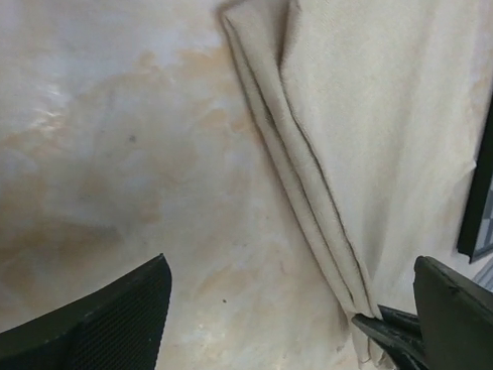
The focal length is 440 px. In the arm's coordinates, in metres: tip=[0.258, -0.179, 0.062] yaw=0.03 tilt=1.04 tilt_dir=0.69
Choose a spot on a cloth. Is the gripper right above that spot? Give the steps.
Cloth: pixel (355, 40)
Spot straight below the gripper: (194, 237)
Error right in the image ≈ 0.108 m
Error up in the image ≈ 0.080 m
Image right, in the arm's axes = (cos(yaw), sin(yaw)) = (cos(0.03), sin(0.03)) = (1.000, 0.030)
Image up, in the arm's axes = (-sin(yaw), cos(yaw)) = (-0.030, 1.000)
Move = error right * image right + error up * image up = 0.108 * (1.000, 0.030) + 0.080 * (-0.030, 1.000) = (0.106, 0.083) m
New position = tip + move = (0.258, -0.179) + (0.106, 0.083) = (0.364, -0.096) m
Length of the move = sqrt(0.106^2 + 0.083^2) = 0.135 m
Lined up (within 0.02 m)? 0.135 >= 0.02, so no
